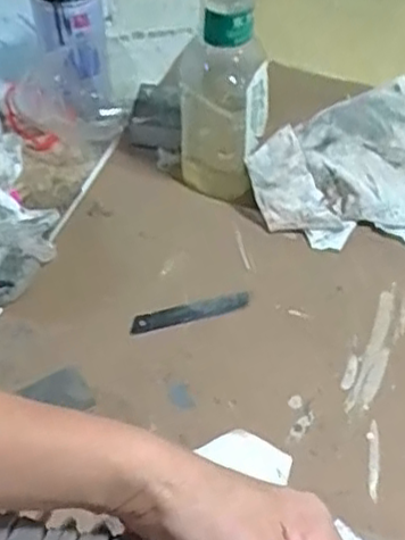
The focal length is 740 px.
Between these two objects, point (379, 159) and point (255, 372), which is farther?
point (379, 159)

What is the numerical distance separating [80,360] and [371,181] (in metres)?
0.293

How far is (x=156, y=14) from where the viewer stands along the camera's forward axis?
2.939 feet

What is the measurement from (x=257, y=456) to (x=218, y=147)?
0.281 m

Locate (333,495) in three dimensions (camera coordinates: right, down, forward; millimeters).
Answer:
(89, 152, 487)

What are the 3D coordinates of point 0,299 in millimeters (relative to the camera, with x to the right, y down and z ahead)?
(-159, 24, 594)

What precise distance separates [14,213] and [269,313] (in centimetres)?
23.1

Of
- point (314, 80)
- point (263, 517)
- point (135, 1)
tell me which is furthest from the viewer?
point (135, 1)

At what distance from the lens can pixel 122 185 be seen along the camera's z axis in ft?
2.230

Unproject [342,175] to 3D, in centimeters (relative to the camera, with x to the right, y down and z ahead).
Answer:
(11.9, -8.0, 63.6)

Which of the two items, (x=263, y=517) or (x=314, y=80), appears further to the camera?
(x=314, y=80)

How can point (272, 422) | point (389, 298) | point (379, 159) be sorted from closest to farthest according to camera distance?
point (272, 422) < point (389, 298) < point (379, 159)

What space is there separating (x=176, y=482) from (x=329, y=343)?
271mm

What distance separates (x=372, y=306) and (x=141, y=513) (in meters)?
0.321

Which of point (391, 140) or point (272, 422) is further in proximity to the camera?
point (391, 140)

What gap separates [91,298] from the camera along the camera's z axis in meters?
0.593

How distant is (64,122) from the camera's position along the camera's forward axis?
724 millimetres

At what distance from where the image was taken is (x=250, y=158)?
626mm

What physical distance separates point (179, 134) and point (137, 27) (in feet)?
0.898

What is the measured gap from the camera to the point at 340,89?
31.01 inches

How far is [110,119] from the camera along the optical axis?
724mm

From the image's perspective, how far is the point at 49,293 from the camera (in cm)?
59.2

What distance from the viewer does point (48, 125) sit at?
74.2 cm
